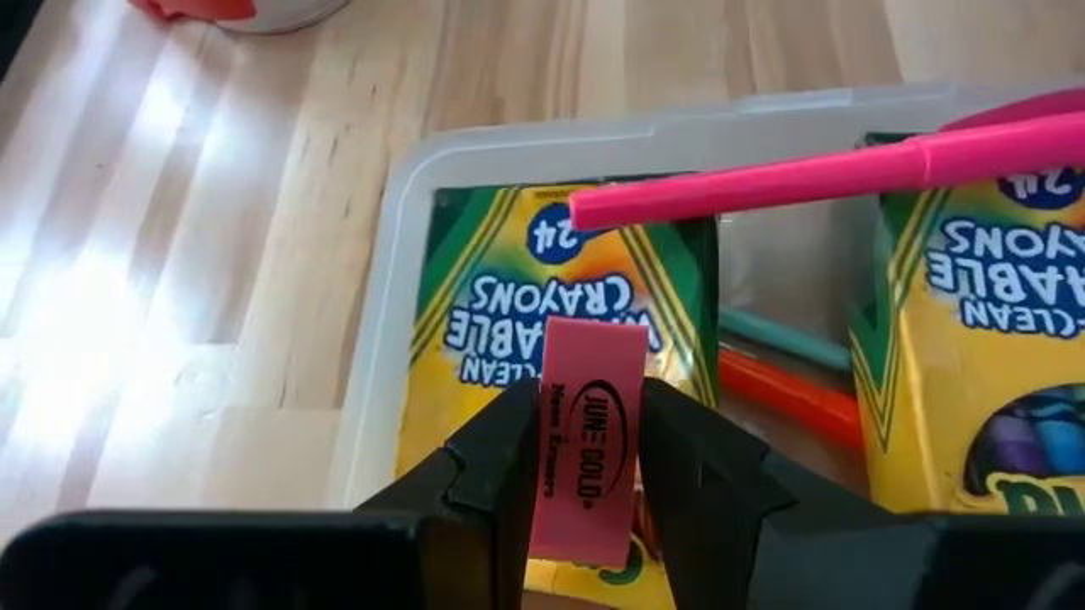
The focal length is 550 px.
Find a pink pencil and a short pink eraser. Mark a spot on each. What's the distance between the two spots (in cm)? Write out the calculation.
Pink pencil: at (980, 153), depth ≈ 10.2 cm
Short pink eraser: at (594, 349), depth ≈ 9.7 cm
Gap in the image plane ≈ 8.2 cm
Depth gap = 10.2 - 9.7 = 0.5 cm
Straight-line distance = sqrt(gap in the image plane^2 + depth gap^2) = sqrt(8.2^2 + 0.5^2) = 8.2 cm
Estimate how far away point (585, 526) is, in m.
0.098
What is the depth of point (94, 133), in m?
0.253
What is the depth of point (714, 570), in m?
0.069
